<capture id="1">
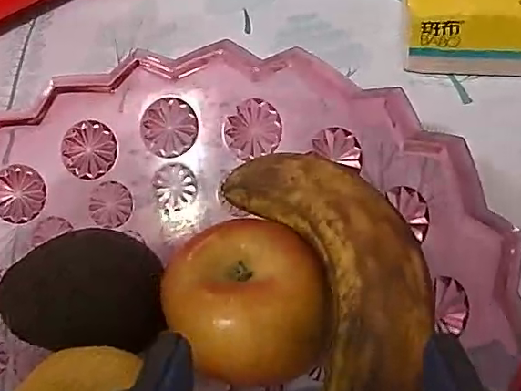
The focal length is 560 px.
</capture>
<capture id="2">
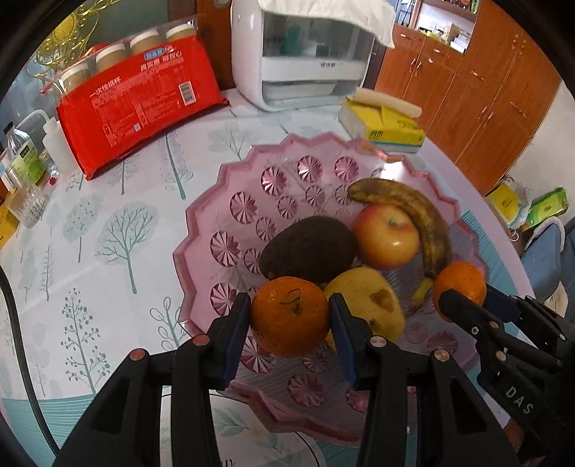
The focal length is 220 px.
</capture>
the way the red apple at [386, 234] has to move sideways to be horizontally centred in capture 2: left.
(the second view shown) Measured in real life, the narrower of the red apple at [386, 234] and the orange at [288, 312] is the orange.
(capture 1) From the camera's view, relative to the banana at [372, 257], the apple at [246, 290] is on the left.
